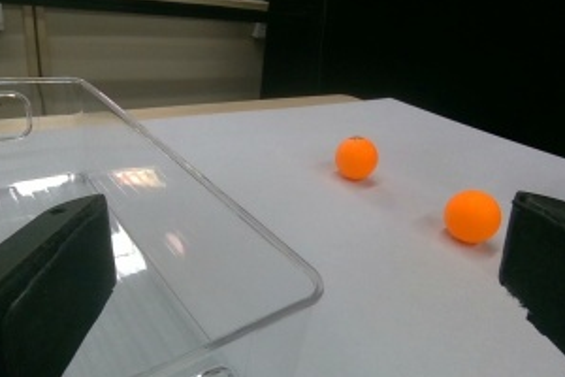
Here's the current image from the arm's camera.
Prompt: Can I get the width of the small orange ball located at (x=355, y=155)? In centimeters, please.
Response: 4 centimetres

Prompt: The small orange ball located at (x=355, y=155) is how far from the camera? In centimeters, please.
Response: 37 centimetres

